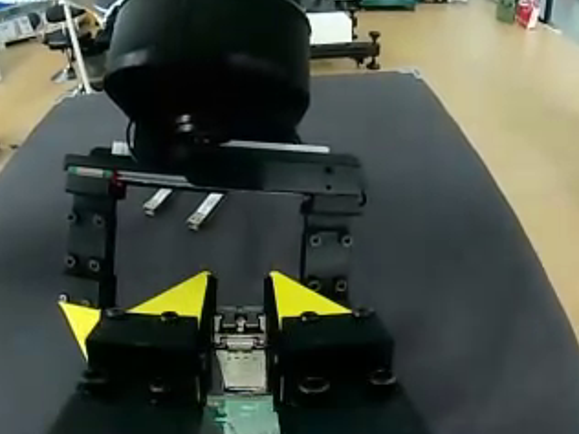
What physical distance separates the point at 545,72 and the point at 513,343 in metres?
2.735

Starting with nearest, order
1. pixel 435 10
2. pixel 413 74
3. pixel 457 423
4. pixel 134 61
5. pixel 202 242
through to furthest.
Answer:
pixel 134 61, pixel 457 423, pixel 202 242, pixel 413 74, pixel 435 10

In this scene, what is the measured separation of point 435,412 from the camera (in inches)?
9.78

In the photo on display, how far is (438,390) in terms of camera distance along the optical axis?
0.261 meters

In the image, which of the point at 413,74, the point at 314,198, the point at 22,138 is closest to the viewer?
the point at 314,198

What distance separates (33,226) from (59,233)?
0.044 metres

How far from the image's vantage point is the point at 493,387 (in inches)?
9.99

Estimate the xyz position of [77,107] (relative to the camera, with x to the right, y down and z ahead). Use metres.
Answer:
(-0.373, -0.182, 0.589)

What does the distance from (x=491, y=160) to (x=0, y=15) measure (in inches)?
192.52

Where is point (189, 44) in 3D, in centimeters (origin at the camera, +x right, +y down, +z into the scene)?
(-2.5, -4.3, 8.9)

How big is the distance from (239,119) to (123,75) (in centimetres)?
3.9

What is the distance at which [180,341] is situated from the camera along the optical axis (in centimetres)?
7.8

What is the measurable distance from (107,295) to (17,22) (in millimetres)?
4728

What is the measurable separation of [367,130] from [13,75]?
3.511 m

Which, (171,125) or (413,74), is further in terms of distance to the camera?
(413,74)

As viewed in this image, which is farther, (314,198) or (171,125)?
(314,198)

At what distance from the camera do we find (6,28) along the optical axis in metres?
3.169

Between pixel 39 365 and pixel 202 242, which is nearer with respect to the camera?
pixel 39 365

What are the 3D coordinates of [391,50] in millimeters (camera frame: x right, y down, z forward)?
(739, -1139, 2474)

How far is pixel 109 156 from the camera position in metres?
0.161

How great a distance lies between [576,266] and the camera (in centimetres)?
113.2

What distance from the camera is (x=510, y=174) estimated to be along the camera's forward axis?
59.09 inches

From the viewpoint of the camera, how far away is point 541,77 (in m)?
2.121
